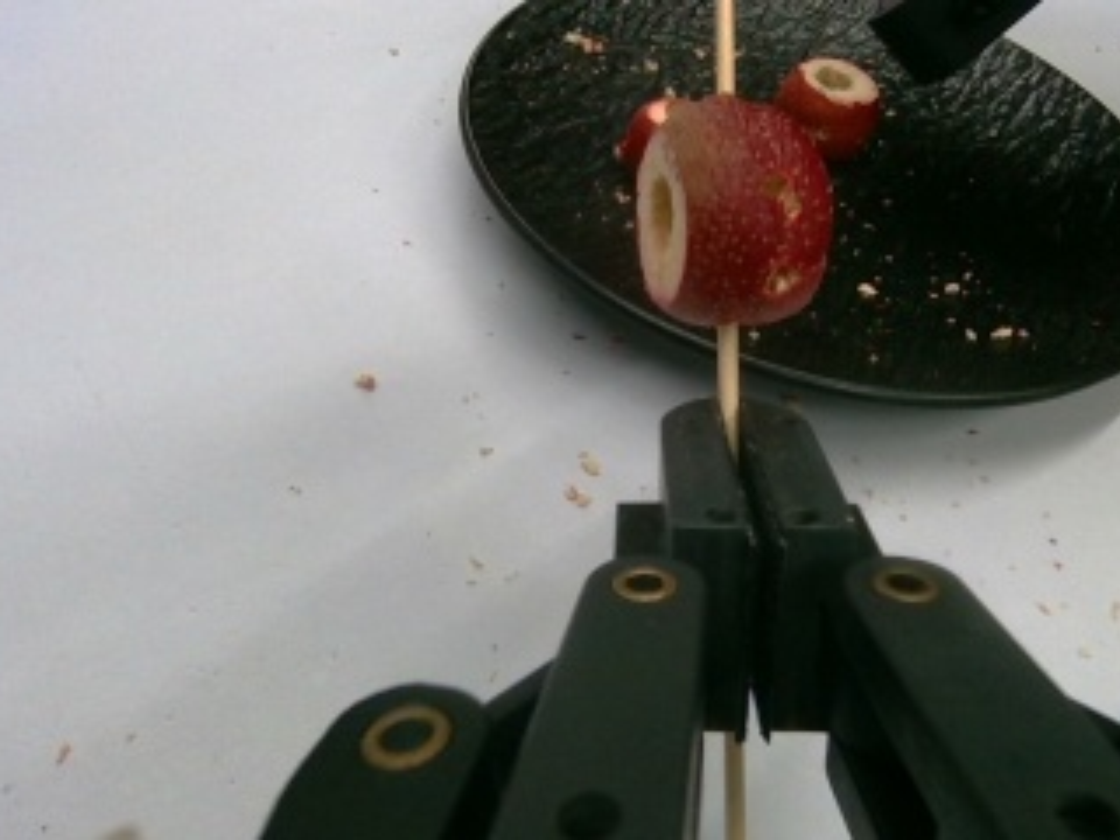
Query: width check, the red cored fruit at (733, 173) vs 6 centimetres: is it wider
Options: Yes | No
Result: No
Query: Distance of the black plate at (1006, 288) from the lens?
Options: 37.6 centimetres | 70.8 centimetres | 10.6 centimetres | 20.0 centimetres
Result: 20.0 centimetres
